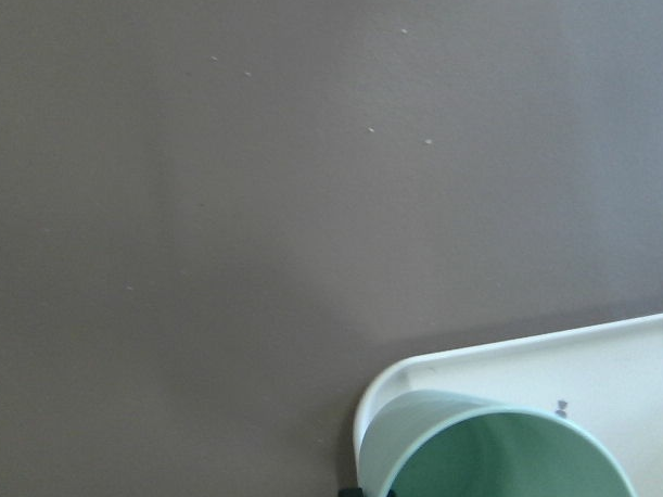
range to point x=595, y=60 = 0.285 metres
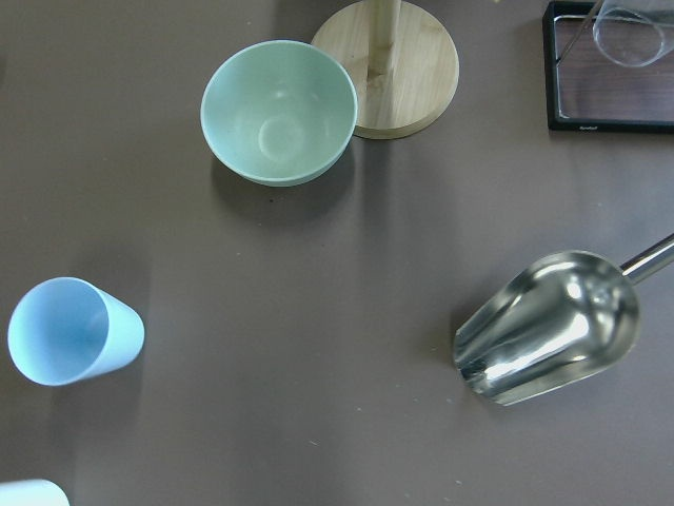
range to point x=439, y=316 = 0.425 metres
